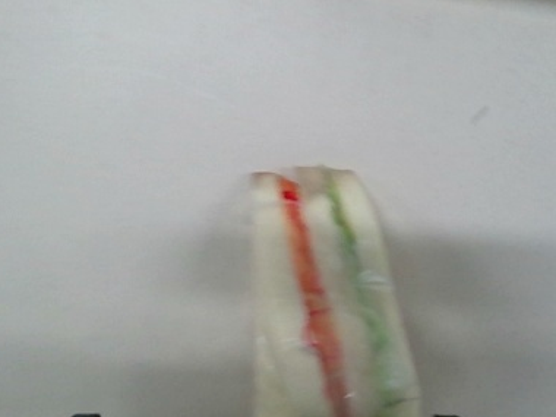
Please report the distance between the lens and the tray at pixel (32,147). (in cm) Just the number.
25.6

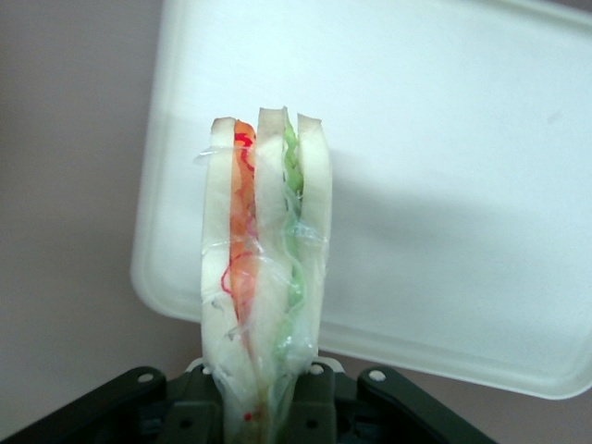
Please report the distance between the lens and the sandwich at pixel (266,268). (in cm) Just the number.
11.4

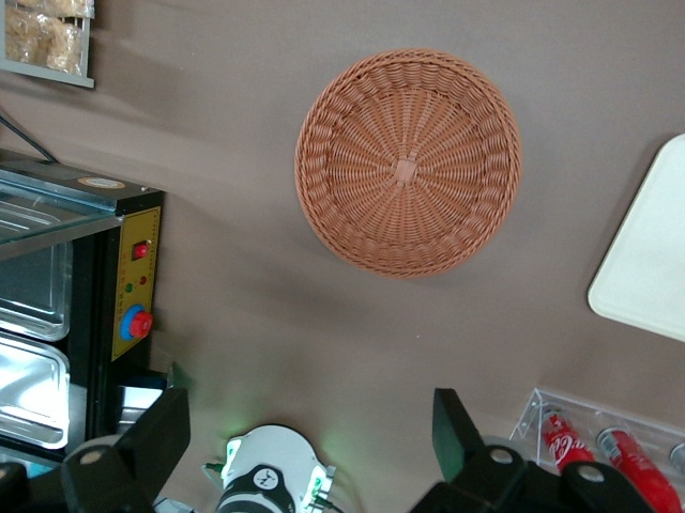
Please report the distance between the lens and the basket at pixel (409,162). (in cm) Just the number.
58.2

